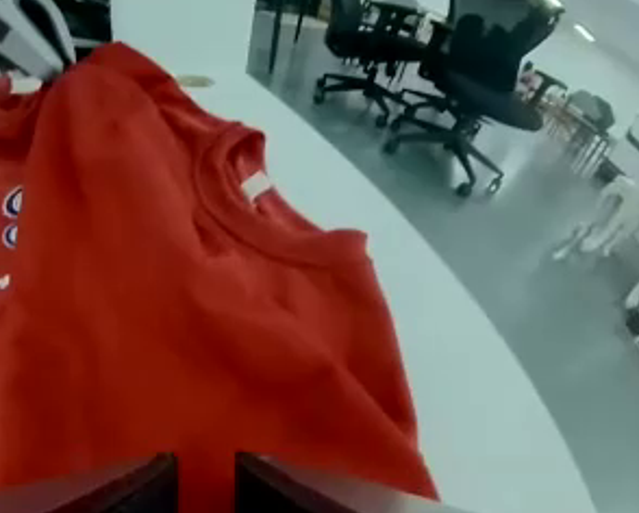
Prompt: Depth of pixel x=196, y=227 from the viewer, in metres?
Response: 0.191 metres, roughly.

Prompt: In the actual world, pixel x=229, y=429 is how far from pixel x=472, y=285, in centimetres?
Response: Estimated: 124.0 centimetres.

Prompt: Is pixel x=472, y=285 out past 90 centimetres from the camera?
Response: yes

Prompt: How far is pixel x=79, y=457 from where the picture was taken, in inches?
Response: Estimated at 3.3 inches.

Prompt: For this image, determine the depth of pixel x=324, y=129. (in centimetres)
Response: I'd estimate 172.3 centimetres.

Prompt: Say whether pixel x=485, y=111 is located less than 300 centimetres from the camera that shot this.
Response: yes

